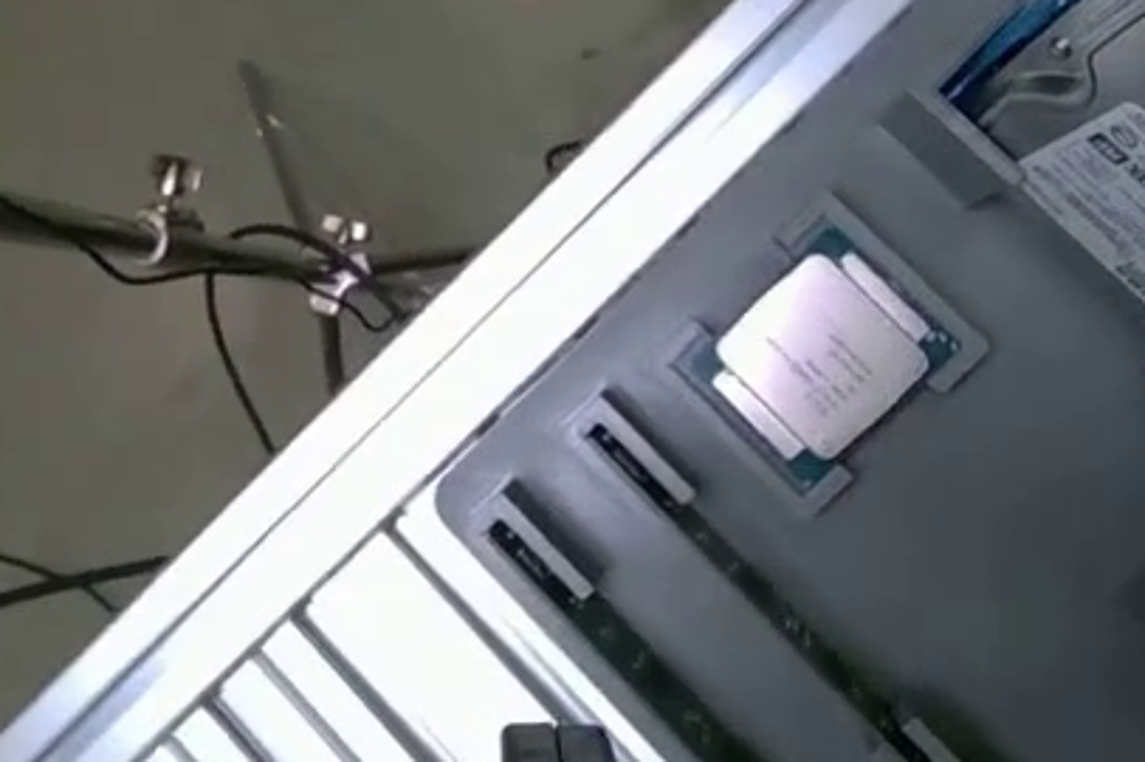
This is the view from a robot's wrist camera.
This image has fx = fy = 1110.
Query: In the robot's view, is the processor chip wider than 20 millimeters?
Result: Yes.
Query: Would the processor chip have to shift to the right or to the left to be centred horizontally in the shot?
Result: left
